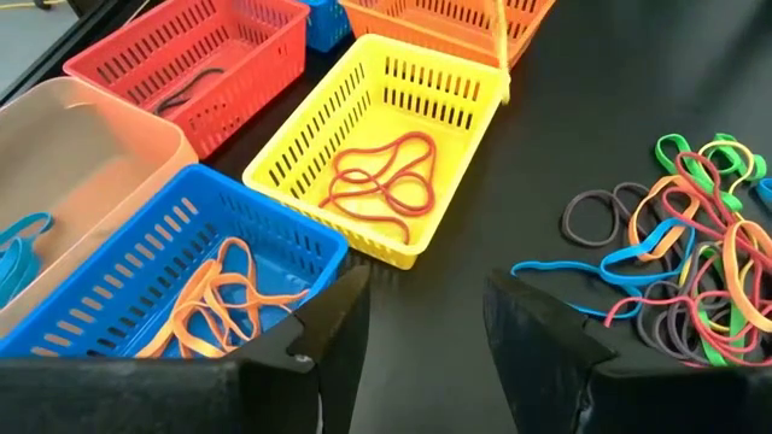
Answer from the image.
how far till the fingertips are even with the yellow basket at <386, 157>
I need it in centimeters. A rough figure will do.
Answer: ~20cm
Camera view: the blue basket at <181, 277> left or right of the gripper?
Answer: left
The gripper must shift which way to line up with the tan-orange basket at <72, 181>, left or right?
Answer: left
